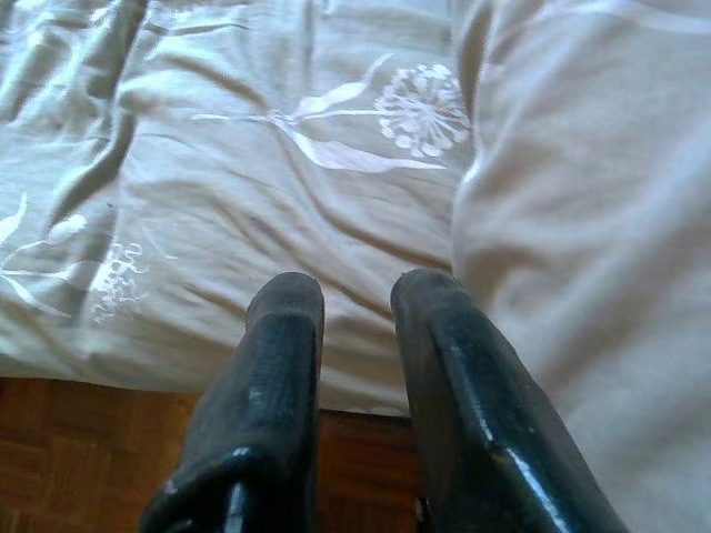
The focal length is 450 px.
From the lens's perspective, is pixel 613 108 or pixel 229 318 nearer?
pixel 613 108

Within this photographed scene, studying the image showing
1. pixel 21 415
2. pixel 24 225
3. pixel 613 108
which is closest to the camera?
pixel 613 108

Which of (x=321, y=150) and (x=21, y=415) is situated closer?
(x=321, y=150)

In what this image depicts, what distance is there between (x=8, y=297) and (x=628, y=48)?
40.6 centimetres

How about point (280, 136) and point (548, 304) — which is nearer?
point (548, 304)

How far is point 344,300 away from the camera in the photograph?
25.9 centimetres

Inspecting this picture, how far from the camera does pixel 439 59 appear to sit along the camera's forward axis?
270 mm

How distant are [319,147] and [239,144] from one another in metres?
0.059

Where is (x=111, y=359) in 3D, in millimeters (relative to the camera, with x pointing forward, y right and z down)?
(319, -173, 70)

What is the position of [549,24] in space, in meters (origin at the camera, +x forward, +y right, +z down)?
(0.166, 0.075, -0.090)

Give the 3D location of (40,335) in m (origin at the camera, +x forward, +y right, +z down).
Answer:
(0.329, -0.231, 0.055)

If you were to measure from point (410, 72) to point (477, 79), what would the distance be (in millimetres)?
68

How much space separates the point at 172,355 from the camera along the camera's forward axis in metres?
0.305

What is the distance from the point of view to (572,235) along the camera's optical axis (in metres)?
0.150

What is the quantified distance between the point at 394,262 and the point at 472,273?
2.42 inches

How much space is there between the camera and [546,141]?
16.0 cm

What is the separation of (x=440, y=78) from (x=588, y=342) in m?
0.190

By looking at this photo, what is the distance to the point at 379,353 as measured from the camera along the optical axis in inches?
10.14

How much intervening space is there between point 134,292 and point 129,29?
0.216 m

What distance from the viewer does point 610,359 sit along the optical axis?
129 millimetres

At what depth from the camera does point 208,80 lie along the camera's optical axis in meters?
0.321

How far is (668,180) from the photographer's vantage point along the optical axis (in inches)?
5.18

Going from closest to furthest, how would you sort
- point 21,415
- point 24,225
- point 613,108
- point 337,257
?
point 613,108
point 337,257
point 24,225
point 21,415
